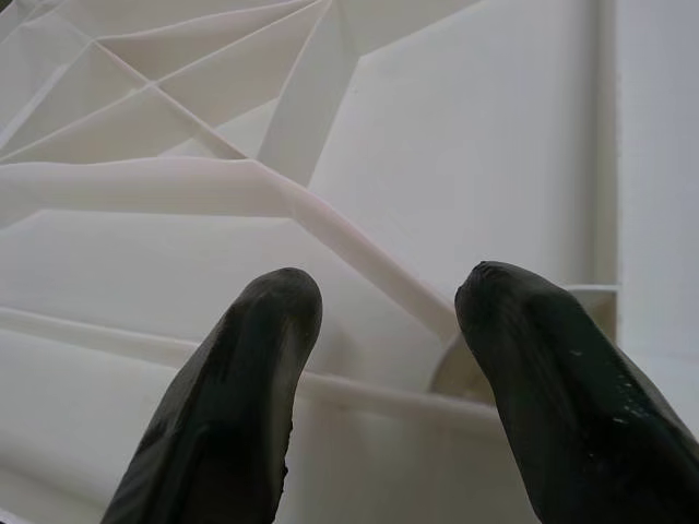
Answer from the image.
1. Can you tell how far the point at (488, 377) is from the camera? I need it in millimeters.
93
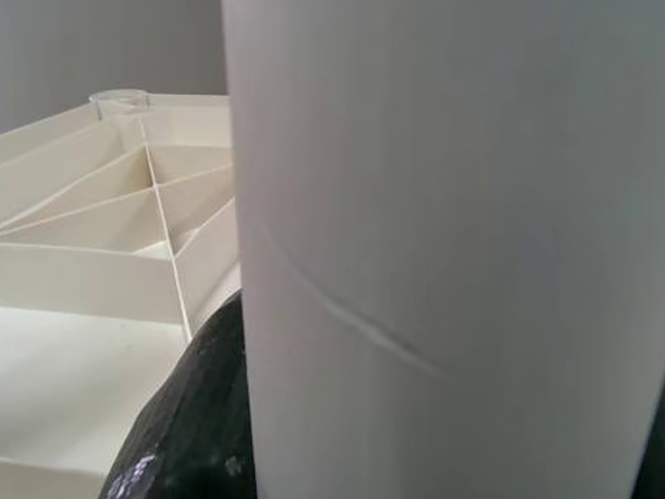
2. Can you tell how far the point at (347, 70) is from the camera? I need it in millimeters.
48
